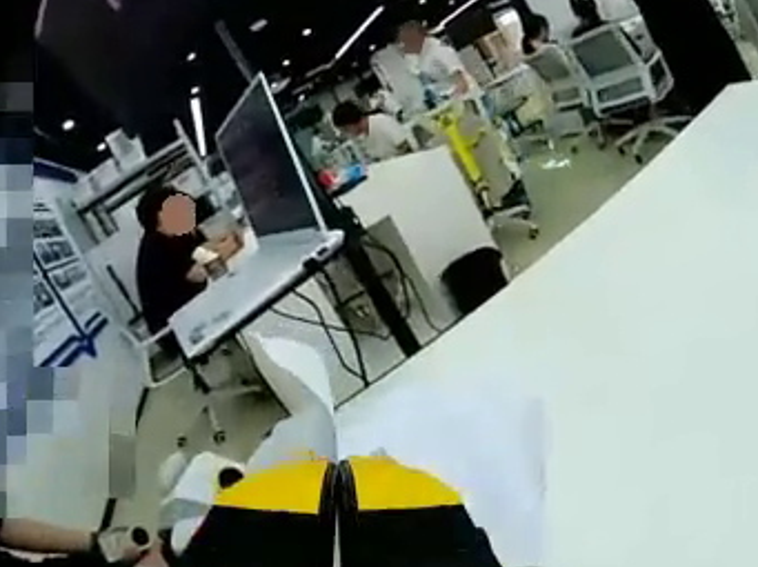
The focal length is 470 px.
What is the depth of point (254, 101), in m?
0.653
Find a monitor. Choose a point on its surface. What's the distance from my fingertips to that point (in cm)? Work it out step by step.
Where the fingertips would meet: at (374, 439), depth ≈ 12.8 cm
Monitor: at (256, 147), depth ≈ 71.9 cm
Forward = object depth - fingertip depth = 71.9 - 12.8 = 59.1 cm
Right of the fingertips ≈ -13.6 cm
Down from the fingertips ≈ -21.4 cm
Straight-line distance = √(forward² + right² + down²) = √(59.1² + (-13.6)² + (-21.4)²) = 64.3 cm
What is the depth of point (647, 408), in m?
0.268
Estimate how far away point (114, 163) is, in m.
4.350
